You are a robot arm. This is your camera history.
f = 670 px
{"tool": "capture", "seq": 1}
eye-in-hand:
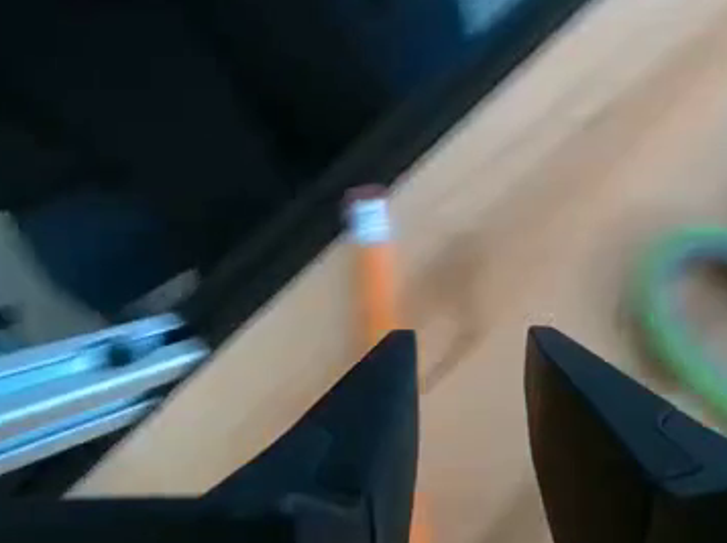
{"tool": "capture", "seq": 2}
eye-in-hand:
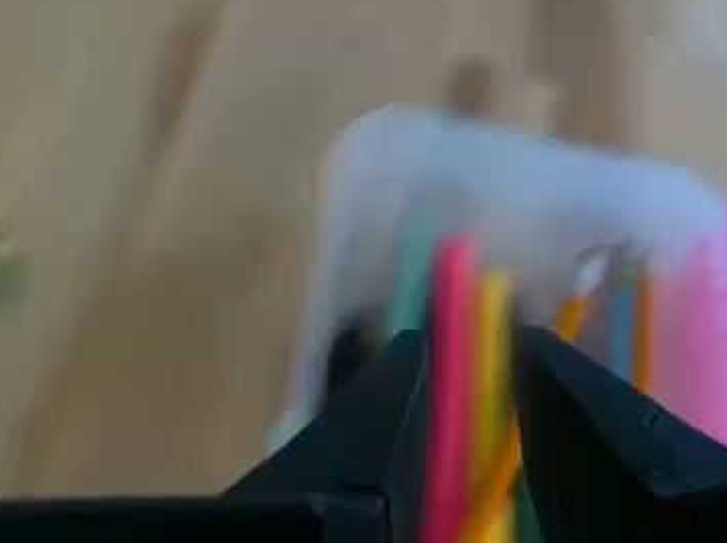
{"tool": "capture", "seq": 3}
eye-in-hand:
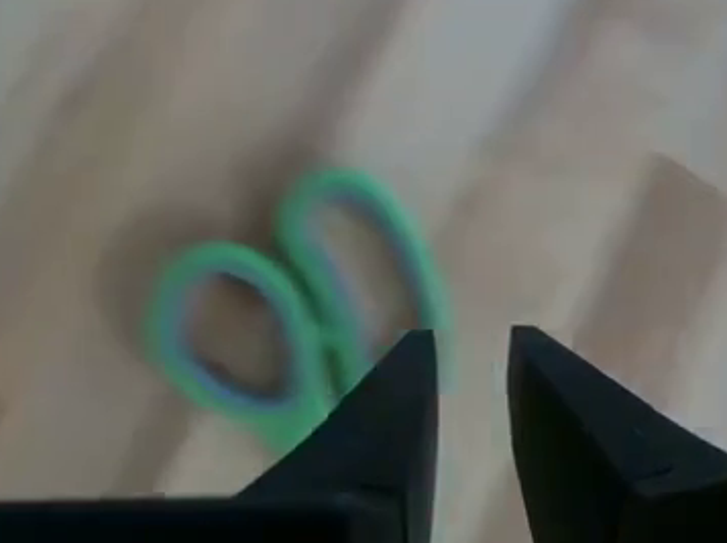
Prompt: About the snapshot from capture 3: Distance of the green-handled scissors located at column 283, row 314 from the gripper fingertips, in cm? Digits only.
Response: 7.0

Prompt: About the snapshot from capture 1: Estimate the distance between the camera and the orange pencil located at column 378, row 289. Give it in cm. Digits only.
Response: 18.1

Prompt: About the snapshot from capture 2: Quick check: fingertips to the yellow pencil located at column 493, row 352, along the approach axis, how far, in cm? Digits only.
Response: 8.3

